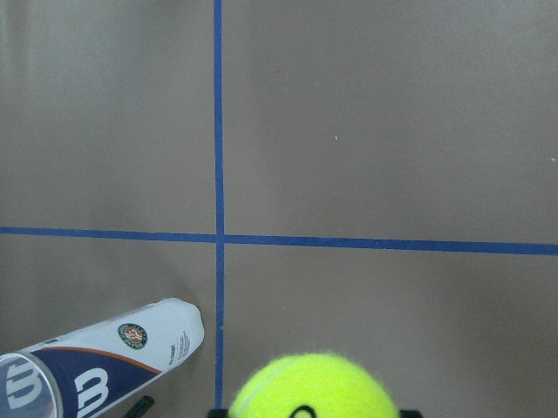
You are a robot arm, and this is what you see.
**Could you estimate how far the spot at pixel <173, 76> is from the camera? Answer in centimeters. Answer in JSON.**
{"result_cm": 48.9}

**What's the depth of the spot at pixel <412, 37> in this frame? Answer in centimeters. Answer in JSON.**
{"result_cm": 39.6}

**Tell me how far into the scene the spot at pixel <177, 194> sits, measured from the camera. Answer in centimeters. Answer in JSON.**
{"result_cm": 48.8}

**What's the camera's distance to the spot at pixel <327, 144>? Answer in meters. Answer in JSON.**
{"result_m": 0.425}

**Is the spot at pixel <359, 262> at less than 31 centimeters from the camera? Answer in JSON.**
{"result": false}

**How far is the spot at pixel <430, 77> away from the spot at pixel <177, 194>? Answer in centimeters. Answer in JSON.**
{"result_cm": 30.8}

